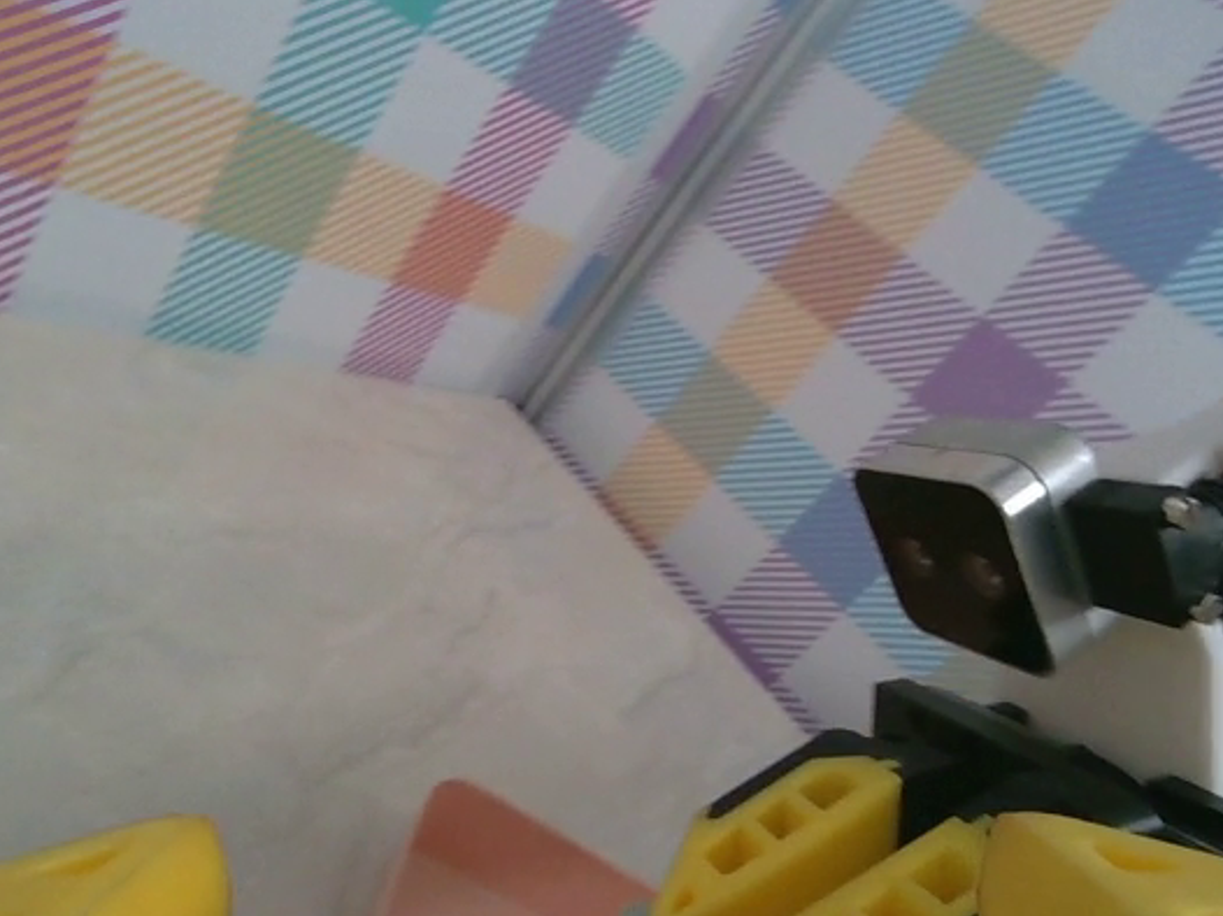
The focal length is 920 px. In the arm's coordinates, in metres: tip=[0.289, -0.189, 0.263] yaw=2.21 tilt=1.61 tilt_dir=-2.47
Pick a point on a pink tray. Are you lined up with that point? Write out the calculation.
Pink tray: at (482, 912)
Where the gripper would land, going straight down: below the picture
Offset right in the picture: about 0.100 m
Offset up in the picture: about 0.230 m
Picture right, in the arm's axes = (cos(yaw), sin(yaw)) = (cos(2.21), sin(2.21)) = (-0.597, 0.803)
Picture up, in the arm's axes = (-sin(yaw), cos(yaw)) = (-0.803, -0.597)
Move = offset right * picture right + offset up * picture up = 0.100 * (-0.597, 0.803) + 0.230 * (-0.803, -0.597) = (-0.244, -0.057) m
Goal = tip + move = (0.289, -0.189) + (-0.244, -0.057) = (0.045, -0.246) m
Length of the move = sqrt((-0.244)^2 + (-0.057)^2) = 0.251 m
Lined up (within 0.02 m)? 0.251 >= 0.02, so no
